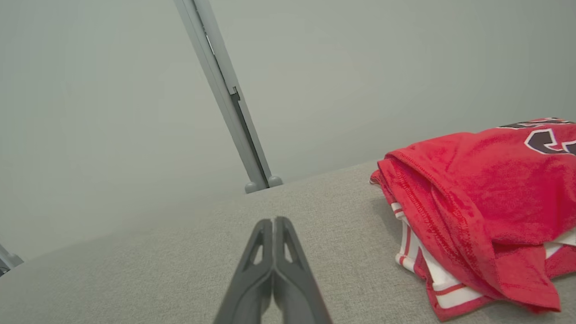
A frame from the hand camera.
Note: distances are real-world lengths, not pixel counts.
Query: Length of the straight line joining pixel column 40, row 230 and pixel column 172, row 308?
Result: Somewhere around 0.994 m.
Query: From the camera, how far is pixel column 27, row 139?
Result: 0.782 m, roughly.
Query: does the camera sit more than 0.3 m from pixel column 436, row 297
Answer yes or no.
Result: No
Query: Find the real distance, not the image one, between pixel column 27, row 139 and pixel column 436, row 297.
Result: Looks like 1.066 m.
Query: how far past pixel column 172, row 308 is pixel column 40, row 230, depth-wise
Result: About 0.634 m further away.
